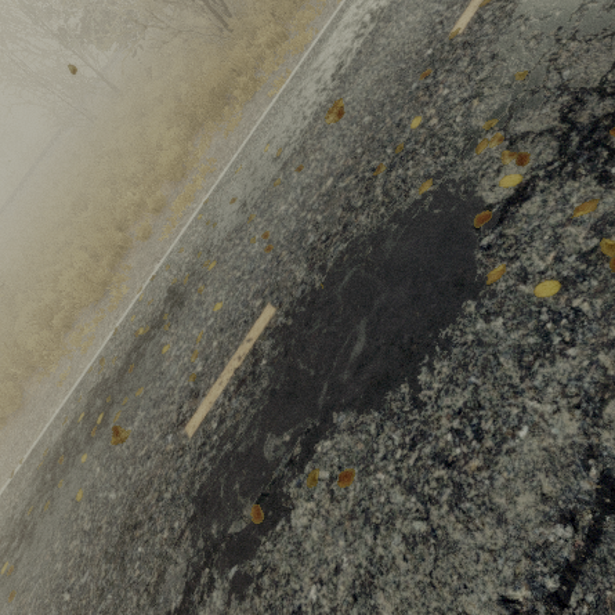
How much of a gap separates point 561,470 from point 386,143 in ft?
10.9

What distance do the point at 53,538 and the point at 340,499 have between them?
410 centimetres

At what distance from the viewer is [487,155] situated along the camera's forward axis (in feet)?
11.5

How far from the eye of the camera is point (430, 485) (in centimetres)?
274

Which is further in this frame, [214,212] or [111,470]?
[214,212]

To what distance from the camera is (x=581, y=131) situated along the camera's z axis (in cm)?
307

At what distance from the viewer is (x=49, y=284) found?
37.6ft

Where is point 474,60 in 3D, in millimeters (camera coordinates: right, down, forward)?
(1620, -2408, 4126)

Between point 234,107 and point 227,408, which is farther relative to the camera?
point 234,107

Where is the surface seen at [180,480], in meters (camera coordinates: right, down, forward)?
(-1.18, 1.58, 4.22)

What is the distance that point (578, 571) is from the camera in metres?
2.17

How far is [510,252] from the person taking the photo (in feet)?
9.94

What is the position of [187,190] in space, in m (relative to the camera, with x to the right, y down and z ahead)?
(-2.32, -2.28, 8.30)

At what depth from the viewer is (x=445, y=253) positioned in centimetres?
336

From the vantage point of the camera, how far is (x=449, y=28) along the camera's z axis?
464cm

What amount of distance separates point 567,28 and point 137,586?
5.95 m

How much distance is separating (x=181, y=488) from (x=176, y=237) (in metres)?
4.78

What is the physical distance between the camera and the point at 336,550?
2945 millimetres

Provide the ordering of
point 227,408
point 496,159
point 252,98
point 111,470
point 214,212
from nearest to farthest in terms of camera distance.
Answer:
point 496,159
point 227,408
point 111,470
point 214,212
point 252,98

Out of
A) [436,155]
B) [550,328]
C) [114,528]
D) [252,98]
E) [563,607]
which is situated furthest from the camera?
[252,98]

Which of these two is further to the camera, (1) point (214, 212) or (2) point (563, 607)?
(1) point (214, 212)

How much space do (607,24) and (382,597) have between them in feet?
14.2

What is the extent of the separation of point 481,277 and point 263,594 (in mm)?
2617
